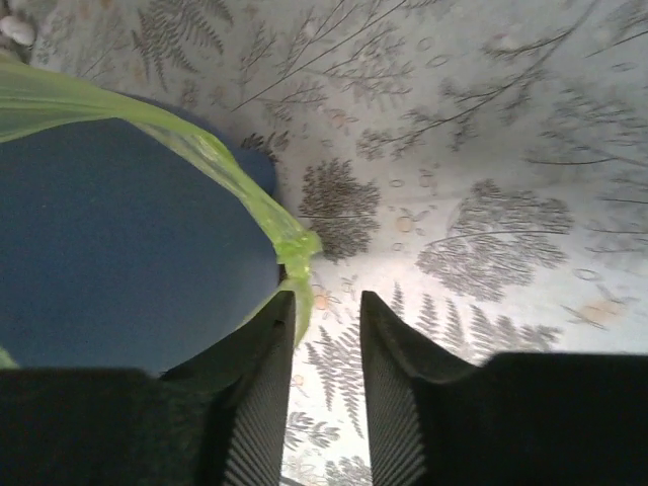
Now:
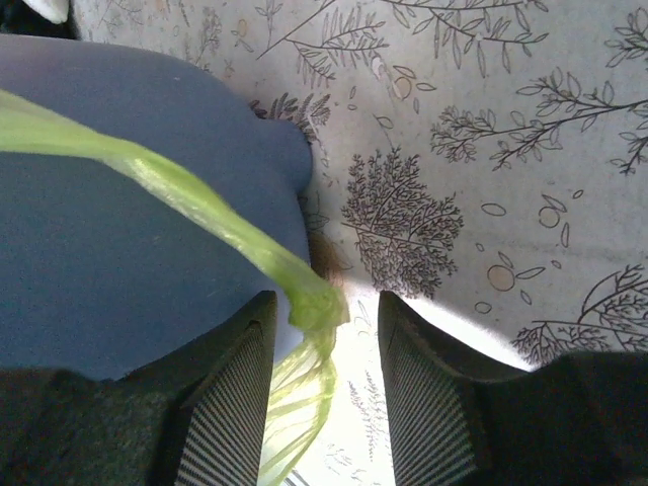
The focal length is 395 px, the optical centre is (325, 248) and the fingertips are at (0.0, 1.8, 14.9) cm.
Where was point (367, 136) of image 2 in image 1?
[315, 153]
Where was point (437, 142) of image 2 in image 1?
[360, 150]
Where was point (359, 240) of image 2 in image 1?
[312, 225]
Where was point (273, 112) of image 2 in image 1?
[243, 147]
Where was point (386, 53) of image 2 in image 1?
[326, 102]
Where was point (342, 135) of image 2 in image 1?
[298, 155]
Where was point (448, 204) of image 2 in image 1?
[369, 186]
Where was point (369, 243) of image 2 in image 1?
[319, 225]
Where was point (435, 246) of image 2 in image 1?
[364, 215]
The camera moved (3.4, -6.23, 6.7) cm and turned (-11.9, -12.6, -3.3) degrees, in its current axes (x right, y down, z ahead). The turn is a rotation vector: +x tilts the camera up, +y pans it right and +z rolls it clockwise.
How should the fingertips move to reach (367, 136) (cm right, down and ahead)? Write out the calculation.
In image 1: (315, 153)
Lens distortion: small
Corrected for the turn = (315, 153) rotated by (11.9, 12.6, 3.3) degrees = (414, 59)
Shift in y = 59 - 136 = -77 px
Pixels from centre = 59 - 248 = -189 px
Depth = (focal length * move down - pixels from centre * move ahead) / shift = (395 * (-6.23) - (-189) * 6.7) / (-77) = (-2460.85 - (-1266.3)) / (-77) = -1194.55 / (-77) = 15.5 cm
Right of the camera = (x - centre x) * depth / focal length = (367 - 325) * 15.5 / 395 = 1.6 cm
Down from the camera = (y - centre y) * depth / focal length = (136 - 248) * 15.5 / 395 = -4.4 cm
From the fingertips = (right, down, depth) - fingertips = (1.6, -4.4, 15.5) - (0.0, 1.8, 14.9) = (1.6, -6.2, 0.6) cm
Would the fingertips close on that exact spot? no
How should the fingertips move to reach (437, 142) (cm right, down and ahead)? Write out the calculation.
In image 1: (360, 150)
Lens distortion: small
Corrected for the turn = (360, 150) rotated by (11.9, 12.6, 3.3) degrees = (467, 54)
Shift in y = 54 - 142 = -88 px
Pixels from centre = 54 - 248 = -194 px
Depth = (focal length * move down - pixels from centre * move ahead) / shift = (395 * (-6.23) - (-194) * 6.7) / (-88) = (-2460.85 - (-1299.8)) / (-88) = -1161.05 / (-88) = 13.2 cm
Right of the camera = (x - centre x) * depth / focal length = (437 - 325) * 13.2 / 395 = 3.7 cm
Down from the camera = (y - centre y) * depth / focal length = (142 - 248) * 13.2 / 395 = -3.5 cm
From the fingertips = (right, down, depth) - fingertips = (3.7, -3.5, 13.2) - (0.0, 1.8, 14.9) = (3.7, -5.3, -1.7) cm
Would the fingertips close on that exact spot? no
